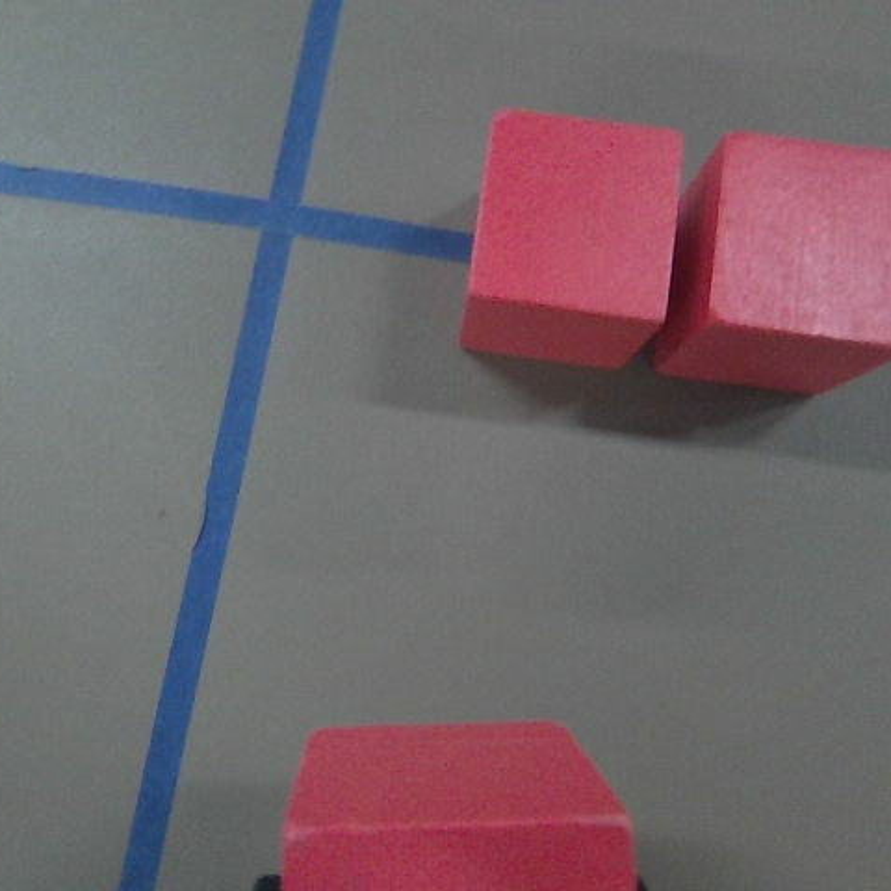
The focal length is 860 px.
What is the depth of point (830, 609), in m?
0.249
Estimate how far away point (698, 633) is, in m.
0.249
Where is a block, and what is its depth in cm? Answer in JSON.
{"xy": [570, 258], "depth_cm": 21.3}
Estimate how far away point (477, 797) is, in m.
0.135
